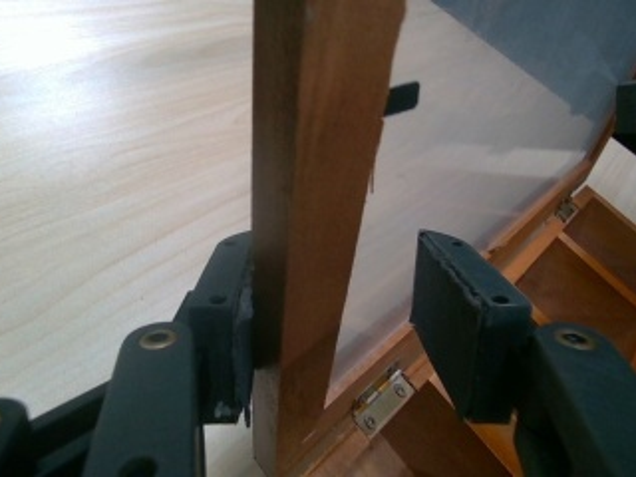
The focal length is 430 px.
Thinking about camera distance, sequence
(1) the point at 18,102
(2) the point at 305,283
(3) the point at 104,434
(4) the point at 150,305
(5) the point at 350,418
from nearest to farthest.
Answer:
(3) the point at 104,434 → (2) the point at 305,283 → (5) the point at 350,418 → (4) the point at 150,305 → (1) the point at 18,102

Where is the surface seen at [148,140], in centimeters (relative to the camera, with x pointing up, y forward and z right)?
(5.5, 23.7, -9.5)

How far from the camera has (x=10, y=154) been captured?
20.0 centimetres

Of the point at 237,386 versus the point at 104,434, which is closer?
the point at 104,434

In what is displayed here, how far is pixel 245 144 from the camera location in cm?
26.3

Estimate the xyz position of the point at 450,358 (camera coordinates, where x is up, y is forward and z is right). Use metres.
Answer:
(-0.022, 0.081, 0.024)

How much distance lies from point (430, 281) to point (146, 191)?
17.0cm

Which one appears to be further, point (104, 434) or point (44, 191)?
point (44, 191)

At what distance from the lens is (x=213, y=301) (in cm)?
7.3

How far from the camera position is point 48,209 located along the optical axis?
19.0 centimetres

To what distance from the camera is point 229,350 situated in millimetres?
71

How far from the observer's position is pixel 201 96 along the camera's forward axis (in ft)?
0.904

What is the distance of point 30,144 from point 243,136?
0.115 meters

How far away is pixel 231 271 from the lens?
0.082 meters

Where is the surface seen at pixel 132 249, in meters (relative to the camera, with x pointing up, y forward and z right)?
(-0.005, 0.194, -0.086)

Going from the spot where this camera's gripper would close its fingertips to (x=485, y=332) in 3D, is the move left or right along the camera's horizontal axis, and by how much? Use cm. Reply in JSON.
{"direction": "right", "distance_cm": 2.3}

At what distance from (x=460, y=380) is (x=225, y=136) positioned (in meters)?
0.220

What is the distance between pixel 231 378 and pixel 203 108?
0.759 ft

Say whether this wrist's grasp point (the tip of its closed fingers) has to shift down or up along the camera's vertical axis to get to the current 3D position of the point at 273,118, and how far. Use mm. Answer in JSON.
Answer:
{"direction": "up", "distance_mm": 22}

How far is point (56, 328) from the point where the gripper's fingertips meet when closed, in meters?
0.120

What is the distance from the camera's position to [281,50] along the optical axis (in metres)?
0.048

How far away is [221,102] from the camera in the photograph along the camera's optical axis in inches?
10.98

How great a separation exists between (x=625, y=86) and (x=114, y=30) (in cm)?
29.9

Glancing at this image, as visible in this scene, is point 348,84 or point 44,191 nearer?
point 348,84

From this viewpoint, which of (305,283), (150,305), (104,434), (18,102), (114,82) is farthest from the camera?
(114,82)

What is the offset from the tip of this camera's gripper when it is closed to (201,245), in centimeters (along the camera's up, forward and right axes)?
(0.4, 9.5, -6.1)

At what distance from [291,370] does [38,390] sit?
0.120m
